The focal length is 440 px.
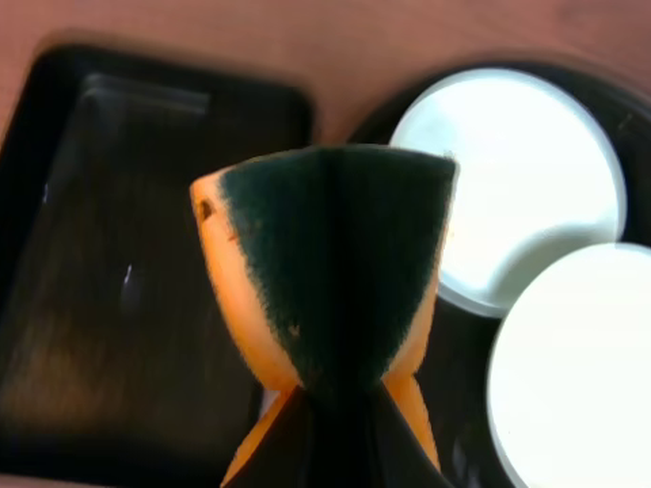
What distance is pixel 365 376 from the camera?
78 mm

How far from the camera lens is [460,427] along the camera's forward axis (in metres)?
0.300

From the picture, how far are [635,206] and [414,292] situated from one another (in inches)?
14.20

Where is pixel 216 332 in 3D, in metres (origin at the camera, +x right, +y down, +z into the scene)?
(-0.073, 0.060, 0.299)

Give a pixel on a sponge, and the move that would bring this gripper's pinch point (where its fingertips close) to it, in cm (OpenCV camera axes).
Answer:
(328, 258), offset (-0.1, -3.1, -1.5)

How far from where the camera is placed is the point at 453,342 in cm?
31.3

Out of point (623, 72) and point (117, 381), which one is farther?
point (623, 72)

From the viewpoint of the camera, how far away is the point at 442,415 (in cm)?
30.0

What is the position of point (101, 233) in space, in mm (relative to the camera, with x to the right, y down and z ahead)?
(-154, -7, 306)

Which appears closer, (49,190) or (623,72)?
(49,190)

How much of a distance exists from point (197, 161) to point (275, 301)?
0.269m

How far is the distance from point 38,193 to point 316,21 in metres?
0.250

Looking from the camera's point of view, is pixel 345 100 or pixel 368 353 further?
pixel 345 100

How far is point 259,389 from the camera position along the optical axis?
29.3 cm

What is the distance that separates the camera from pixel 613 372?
30.3 centimetres

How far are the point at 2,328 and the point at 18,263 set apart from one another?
0.140 ft

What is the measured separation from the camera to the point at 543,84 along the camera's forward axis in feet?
1.150

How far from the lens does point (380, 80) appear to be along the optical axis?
0.359 metres
